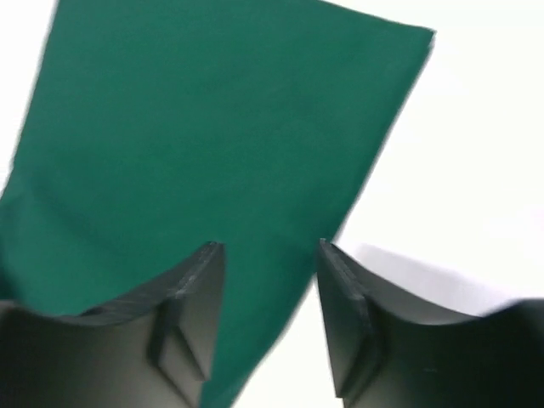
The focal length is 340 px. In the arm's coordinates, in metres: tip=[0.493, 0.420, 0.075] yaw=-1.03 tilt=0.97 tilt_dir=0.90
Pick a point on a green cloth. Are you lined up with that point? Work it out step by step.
Green cloth: pixel (189, 123)
Where the gripper would land if it went straight down: (303, 236)
Error right in the image ≈ -0.083 m
Error up in the image ≈ 0.074 m
Image right, in the arm's axes = (cos(yaw), sin(yaw)) = (cos(-1.03), sin(-1.03)) = (0.515, -0.857)
Image up, in the arm's axes = (-sin(yaw), cos(yaw)) = (0.857, 0.515)
Move = error right · image right + error up · image up = -0.083 · (0.515, -0.857) + 0.074 · (0.857, 0.515) = (0.021, 0.109) m
Goal = tip + move = (0.493, 0.420) + (0.021, 0.109) = (0.514, 0.529) m
Length of the move = √(0.021² + 0.109²) = 0.111 m
Lined up (within 0.02 m)? 0.111 ≥ 0.02, so no
